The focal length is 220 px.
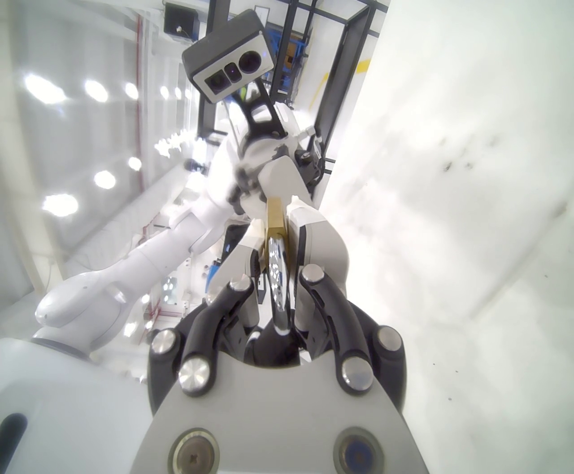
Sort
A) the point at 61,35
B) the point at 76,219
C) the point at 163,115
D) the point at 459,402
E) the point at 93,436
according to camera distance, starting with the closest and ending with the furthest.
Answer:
1. the point at 459,402
2. the point at 93,436
3. the point at 61,35
4. the point at 76,219
5. the point at 163,115

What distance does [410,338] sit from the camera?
0.235 m

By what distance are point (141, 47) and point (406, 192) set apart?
574.1cm

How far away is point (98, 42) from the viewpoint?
10.267 feet

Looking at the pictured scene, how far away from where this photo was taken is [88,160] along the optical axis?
3.486m

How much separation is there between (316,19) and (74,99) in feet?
14.410

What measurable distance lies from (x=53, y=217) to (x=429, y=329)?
455.7 centimetres

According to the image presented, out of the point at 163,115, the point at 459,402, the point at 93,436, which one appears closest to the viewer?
the point at 459,402

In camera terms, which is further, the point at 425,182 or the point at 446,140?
the point at 425,182

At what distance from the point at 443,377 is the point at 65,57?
474.6 cm

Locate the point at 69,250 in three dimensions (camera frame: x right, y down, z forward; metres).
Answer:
(-3.516, 0.406, 3.432)

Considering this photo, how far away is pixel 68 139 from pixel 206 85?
14.524ft

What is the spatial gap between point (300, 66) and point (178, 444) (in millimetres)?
5065

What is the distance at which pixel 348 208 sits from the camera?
1.399 ft

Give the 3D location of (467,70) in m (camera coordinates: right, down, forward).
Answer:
(0.199, -0.166, 0.210)

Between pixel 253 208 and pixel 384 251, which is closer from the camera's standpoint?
pixel 253 208

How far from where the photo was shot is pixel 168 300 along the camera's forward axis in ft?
18.093

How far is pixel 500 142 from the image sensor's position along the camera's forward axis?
0.172m

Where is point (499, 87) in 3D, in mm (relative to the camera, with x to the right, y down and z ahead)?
(200, -126, 176)

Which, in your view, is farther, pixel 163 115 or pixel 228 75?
pixel 163 115

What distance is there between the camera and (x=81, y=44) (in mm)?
2864

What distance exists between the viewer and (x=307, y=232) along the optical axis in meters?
0.094

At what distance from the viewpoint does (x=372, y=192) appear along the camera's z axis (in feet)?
1.160
